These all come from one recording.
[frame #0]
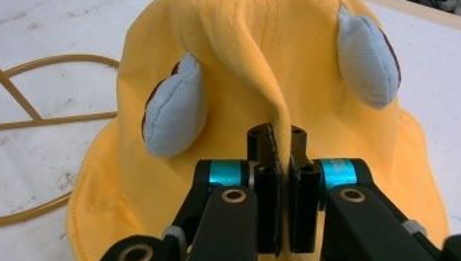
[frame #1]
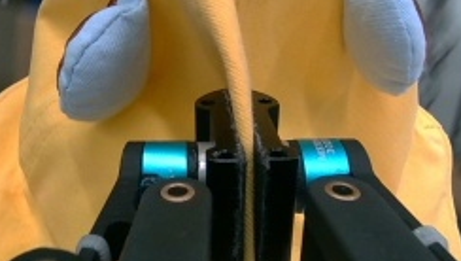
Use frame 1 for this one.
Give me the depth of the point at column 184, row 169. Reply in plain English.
Somewhere near 85 mm.
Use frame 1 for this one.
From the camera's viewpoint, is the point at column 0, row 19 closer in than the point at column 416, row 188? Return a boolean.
False
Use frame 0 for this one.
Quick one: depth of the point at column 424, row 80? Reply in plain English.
About 233 mm from the camera.
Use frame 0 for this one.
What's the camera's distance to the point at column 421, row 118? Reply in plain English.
Around 207 mm.
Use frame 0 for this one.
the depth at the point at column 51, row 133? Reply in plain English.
That's 217 mm.
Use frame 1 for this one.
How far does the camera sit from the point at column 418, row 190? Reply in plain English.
The point at column 418, row 190 sits about 184 mm away.
